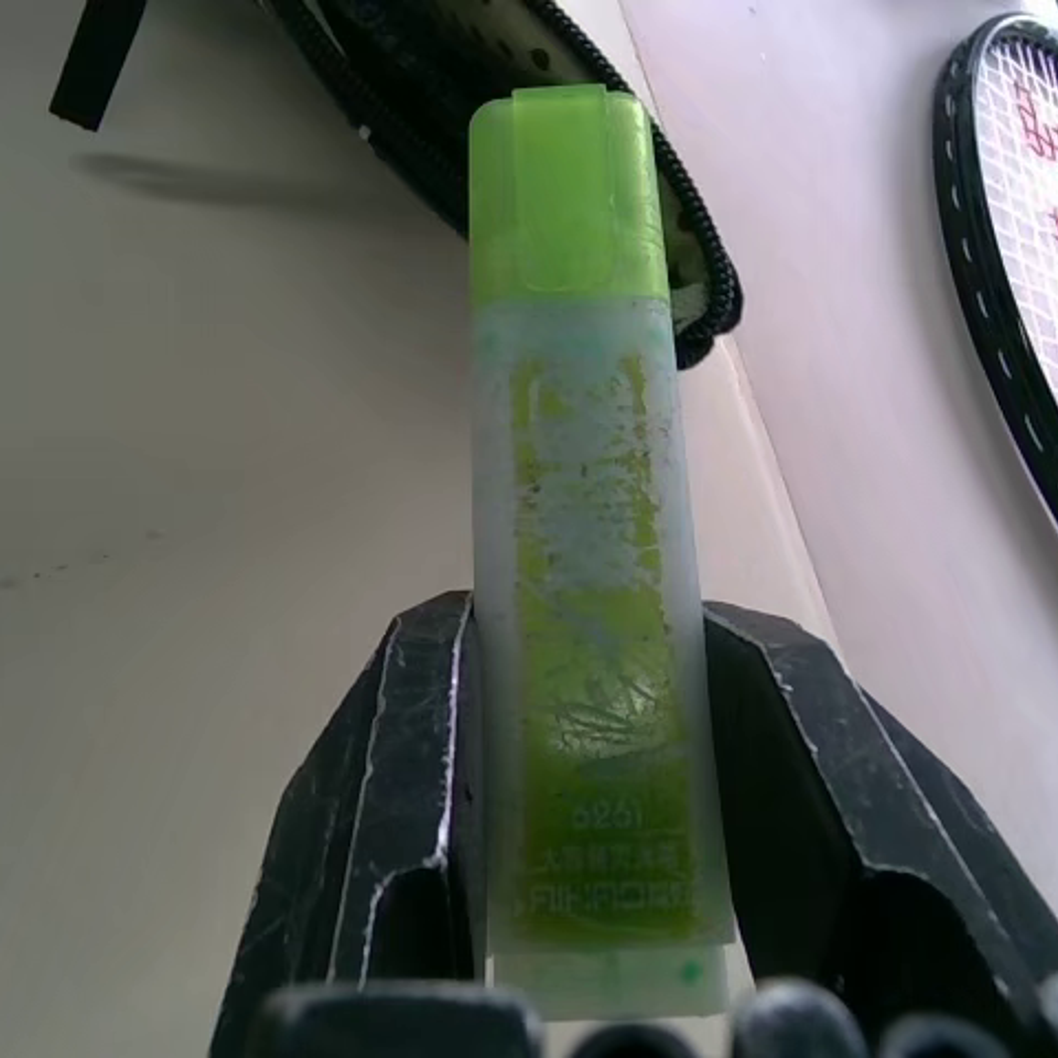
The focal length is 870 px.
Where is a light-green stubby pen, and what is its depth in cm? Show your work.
Pixel: (571, 441)
Opposite edges: (474, 575), (694, 570)
Size in pixels = √((694 - 474)² + (575 - 570)²) = 220 px
Physical size ≈ 2.2 cm
Distance = focal length × physical size / size in pixels = 870 × 2.2 / 220 = 8.7 cm
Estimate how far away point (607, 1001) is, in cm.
7.9
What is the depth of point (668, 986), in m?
0.078
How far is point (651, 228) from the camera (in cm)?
10.0
